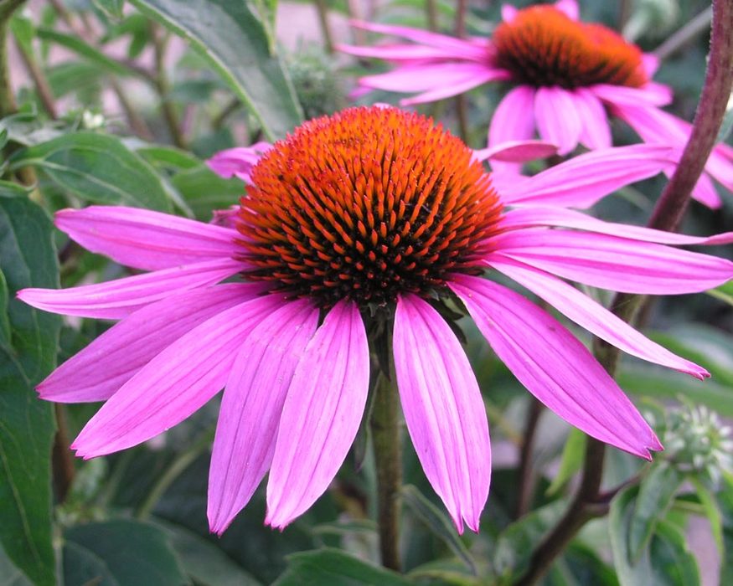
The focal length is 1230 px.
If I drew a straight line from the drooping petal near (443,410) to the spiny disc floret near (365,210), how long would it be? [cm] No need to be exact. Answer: I'd say 3 centimetres.
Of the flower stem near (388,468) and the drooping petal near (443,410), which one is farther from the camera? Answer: My answer is the flower stem.
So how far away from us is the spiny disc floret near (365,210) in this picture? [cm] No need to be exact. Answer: 17 centimetres.
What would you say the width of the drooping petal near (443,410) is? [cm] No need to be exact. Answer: It measures about 1 centimetre.
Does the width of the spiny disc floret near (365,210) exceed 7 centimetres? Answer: No
